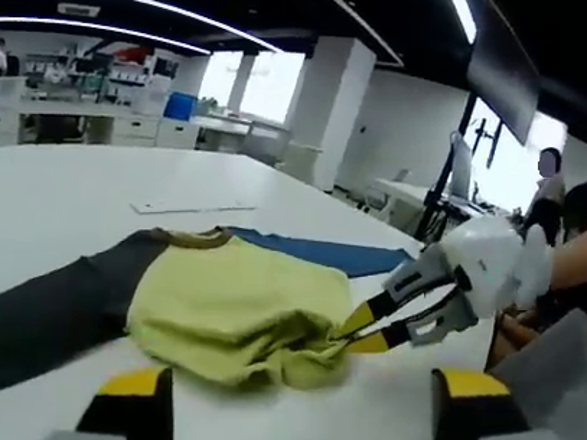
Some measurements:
the surface at (95,160) distance from the surface at (524,172) (m): 5.16
distance between the surface at (143,110) and the surface at (505,159) (m): 4.84
distance camera to the surface at (241,65) (m): 5.89
the surface at (143,110) range from camera (m): 2.23
depth to the surface at (108,237) (m): 0.39
the surface at (524,172) distance from viewpoint (m): 3.73
the surface at (505,159) camera depth (m): 3.87
